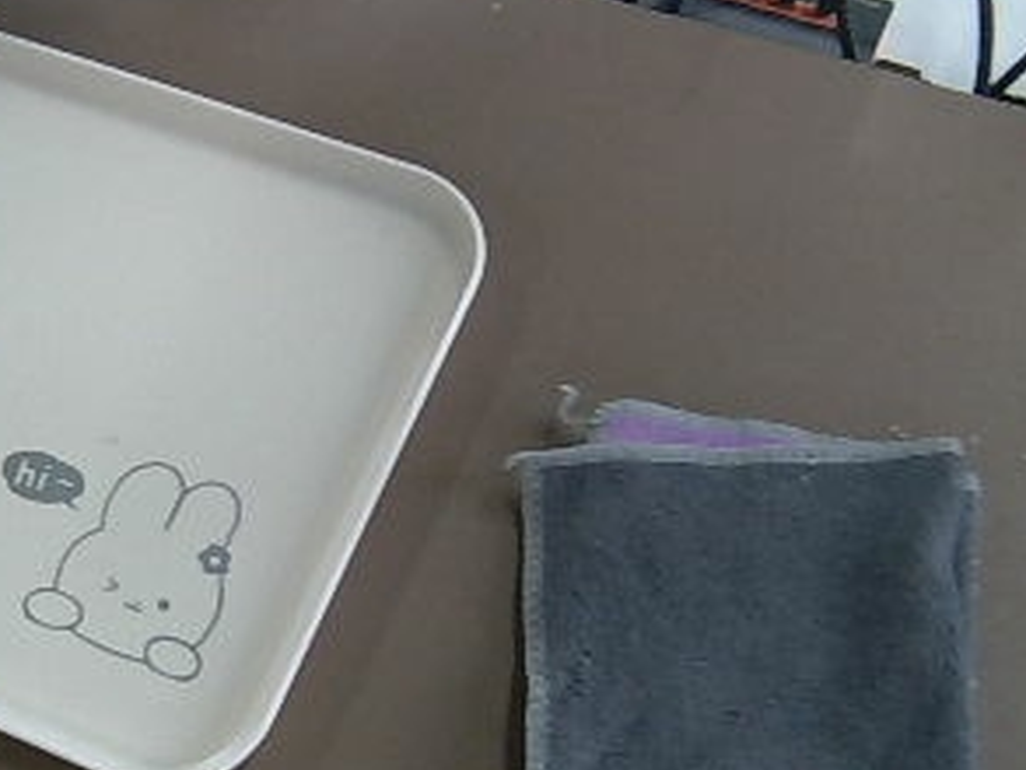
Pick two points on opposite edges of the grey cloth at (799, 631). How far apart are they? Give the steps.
True span ≈ 12.3 cm
Opposite edges: (527, 631), (971, 631)
Apparent span = 971 − 527 = 444 px
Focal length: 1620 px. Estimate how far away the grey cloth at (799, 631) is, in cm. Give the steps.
Depth = focal length × true span / apparent span = 1620 × 12.3 / 444 = 44.9 cm
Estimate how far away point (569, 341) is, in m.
0.514
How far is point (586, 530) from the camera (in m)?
0.480
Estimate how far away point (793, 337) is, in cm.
50.6
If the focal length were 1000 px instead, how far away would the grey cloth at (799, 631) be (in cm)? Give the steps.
Depth = focal length × true span / apparent span = 1000 × 12.3 / 444 = 27.7 cm
